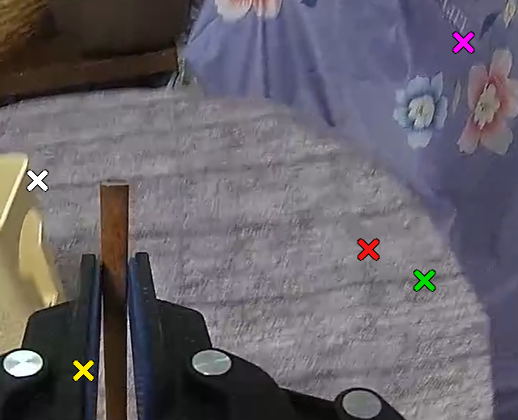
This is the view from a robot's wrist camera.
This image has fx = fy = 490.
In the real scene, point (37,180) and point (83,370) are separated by 0.472 metres, point to point.
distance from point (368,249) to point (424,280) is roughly 0.057 metres
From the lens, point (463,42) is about 0.724 metres away.
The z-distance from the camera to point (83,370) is 0.074 metres.
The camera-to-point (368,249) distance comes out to 0.406 metres.
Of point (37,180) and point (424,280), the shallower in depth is point (424,280).
